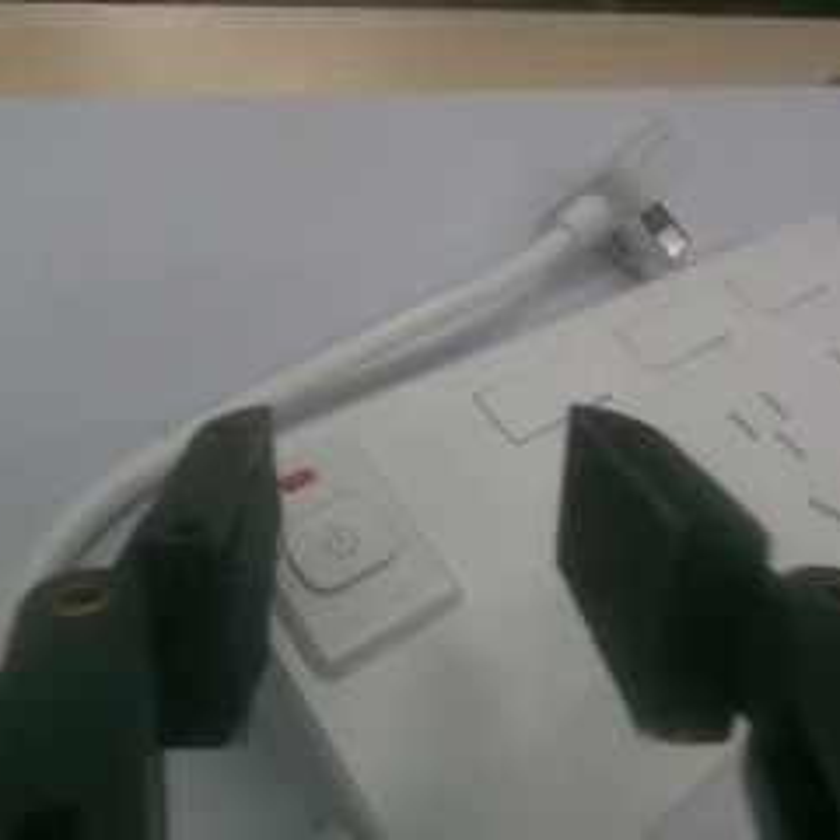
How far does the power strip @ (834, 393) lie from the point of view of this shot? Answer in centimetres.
17.9 centimetres
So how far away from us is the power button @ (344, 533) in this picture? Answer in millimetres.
130 millimetres
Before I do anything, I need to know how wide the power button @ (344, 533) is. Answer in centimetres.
1.4 centimetres
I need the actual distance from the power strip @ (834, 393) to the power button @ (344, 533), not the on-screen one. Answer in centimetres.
12.9 centimetres
